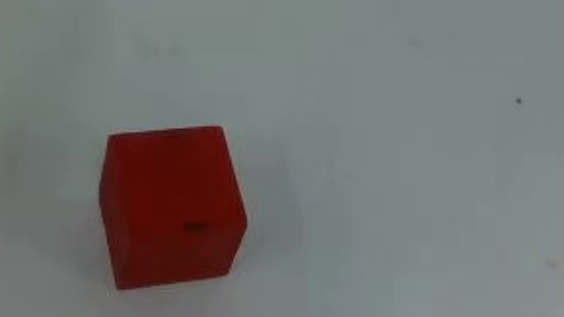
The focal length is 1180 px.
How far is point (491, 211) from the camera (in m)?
0.562
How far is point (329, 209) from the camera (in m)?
0.548
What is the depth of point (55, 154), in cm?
54.4
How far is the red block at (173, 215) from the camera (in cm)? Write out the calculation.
Real size ≈ 6.7 cm
Opposite edges: (163, 131), (182, 283)
Size in pixels = √((182 − 163)² + (283 − 131)²) = 153 px
Depth = focal length × real size / size in pixels = 1180 × 6.7 / 153 = 51.7 cm
